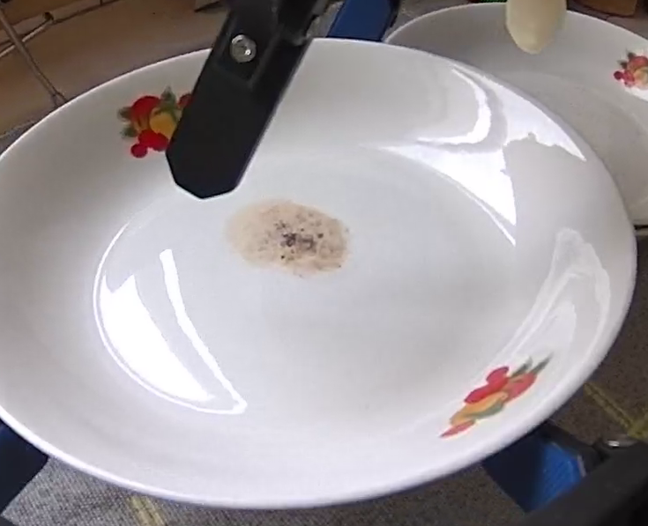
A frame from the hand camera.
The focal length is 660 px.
Distance between the point at (524, 285) and the point at (180, 71) please
Report lengths in metres. Reply in plain English. Just about 0.131m.
What's the camera depth reading for the point at (358, 361) (metres)? Reply in plain English. 0.157m.
distance from camera to the point at (180, 71) (metres)? Reply in plain English. 0.212m.
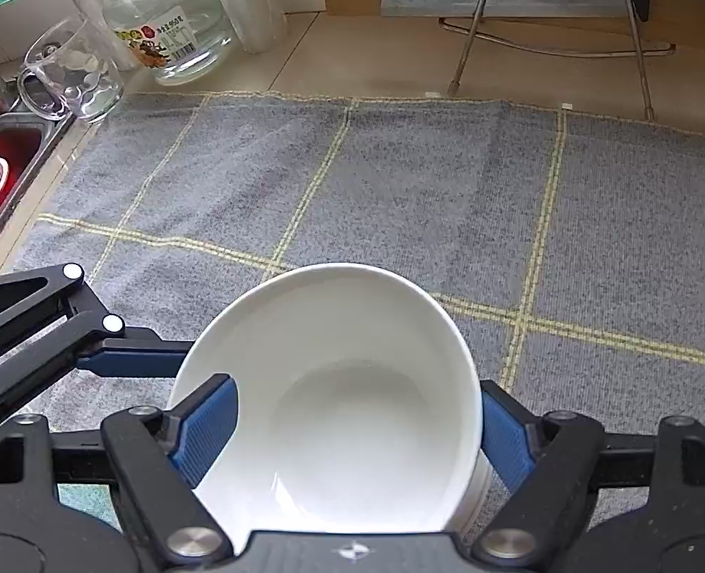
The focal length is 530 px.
Distance between the point at (669, 256) and the point at (330, 190) please
Report lengths in metres. Reply in plain English. Just about 0.217m.
What's the camera depth reading for the point at (669, 256) (metres)? Reply in plain English. 0.261m.
distance from camera to the point at (201, 34) (metres)? Reply in plain English. 0.442m.
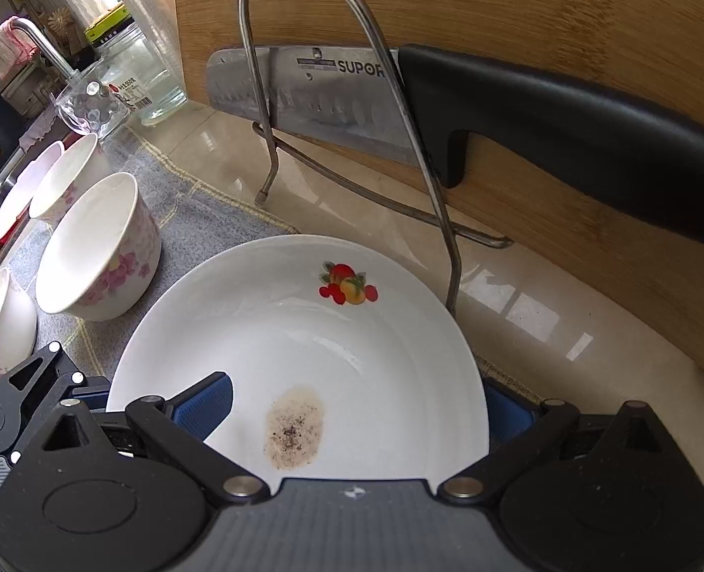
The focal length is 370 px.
Distance between the point at (185, 402) and the point at (166, 425) please
Report lengths in metres. Reply in plain English. Just about 0.026m.
What's the camera depth reading for the point at (185, 402) (metres)? Reply in plain English. 0.099m.
distance from camera to the point at (518, 24) (metres)? Reply in plain English. 0.078m.
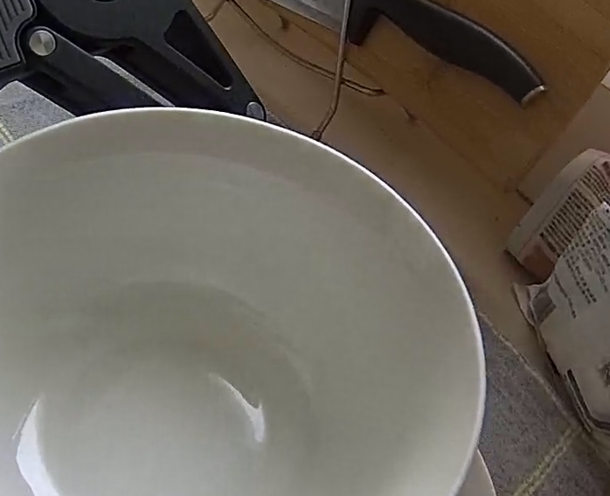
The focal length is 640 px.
Distance between the point at (544, 298) and the point at (203, 471) please
Report lengths in metres. Reply in plain English. Just about 0.270m.
What's the camera depth reading for the point at (544, 298) (metres)? Reply in plain English. 0.345m.
distance from camera to the point at (424, 26) (metres)? Reply in plain English. 0.344m.
